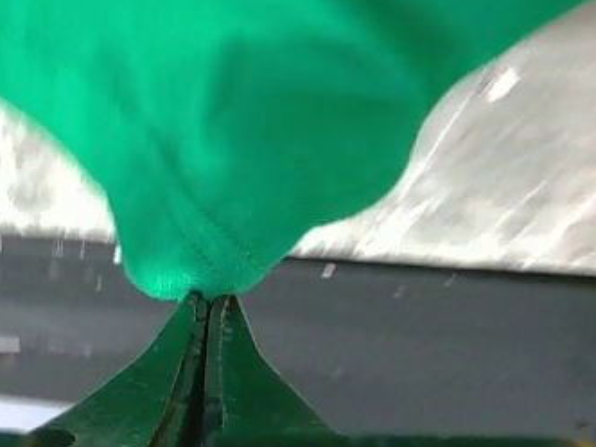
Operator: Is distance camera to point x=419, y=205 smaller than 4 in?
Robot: No
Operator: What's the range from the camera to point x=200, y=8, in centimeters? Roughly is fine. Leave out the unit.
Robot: 19
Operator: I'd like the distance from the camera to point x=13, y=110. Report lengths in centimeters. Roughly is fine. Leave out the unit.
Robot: 22
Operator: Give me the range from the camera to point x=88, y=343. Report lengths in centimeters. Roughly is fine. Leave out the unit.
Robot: 31
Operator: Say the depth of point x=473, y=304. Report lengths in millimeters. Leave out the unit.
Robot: 260
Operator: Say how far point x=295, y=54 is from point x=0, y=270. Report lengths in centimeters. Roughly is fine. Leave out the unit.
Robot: 16
